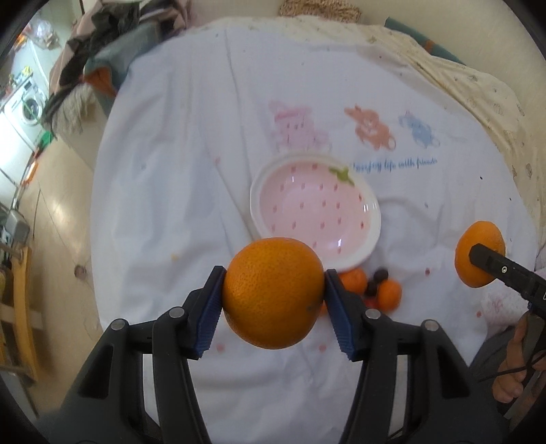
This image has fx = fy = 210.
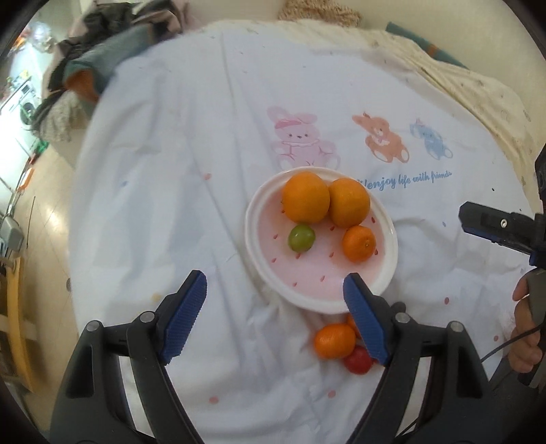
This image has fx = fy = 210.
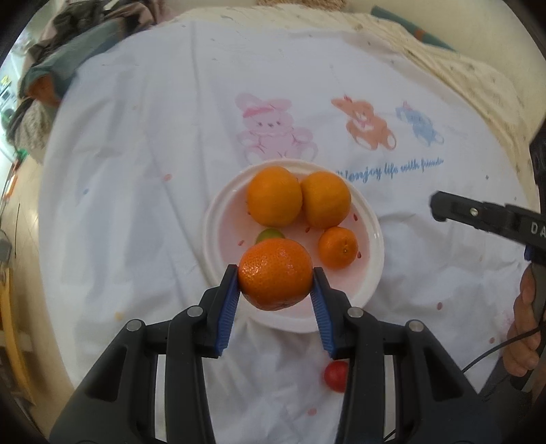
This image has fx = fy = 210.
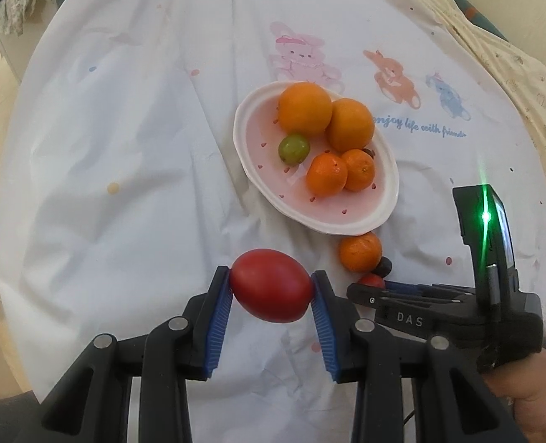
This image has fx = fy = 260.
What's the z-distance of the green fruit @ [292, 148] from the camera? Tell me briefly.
Approximately 9.7 inches.
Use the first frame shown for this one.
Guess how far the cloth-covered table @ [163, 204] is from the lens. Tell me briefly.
The camera is 10.8 inches from the cloth-covered table @ [163, 204].
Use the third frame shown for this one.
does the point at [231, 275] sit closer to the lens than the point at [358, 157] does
yes
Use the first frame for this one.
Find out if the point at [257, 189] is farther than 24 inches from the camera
no
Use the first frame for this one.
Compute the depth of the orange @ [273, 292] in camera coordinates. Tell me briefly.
Roughly 3.5 inches from the viewpoint.
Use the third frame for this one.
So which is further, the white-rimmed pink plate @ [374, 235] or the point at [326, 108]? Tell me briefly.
The point at [326, 108] lies farther out.
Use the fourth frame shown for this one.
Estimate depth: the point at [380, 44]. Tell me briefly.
That's 15.5 inches.
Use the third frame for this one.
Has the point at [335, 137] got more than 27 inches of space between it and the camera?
no
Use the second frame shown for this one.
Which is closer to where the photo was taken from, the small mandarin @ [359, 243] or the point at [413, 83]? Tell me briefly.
That would be the small mandarin @ [359, 243].
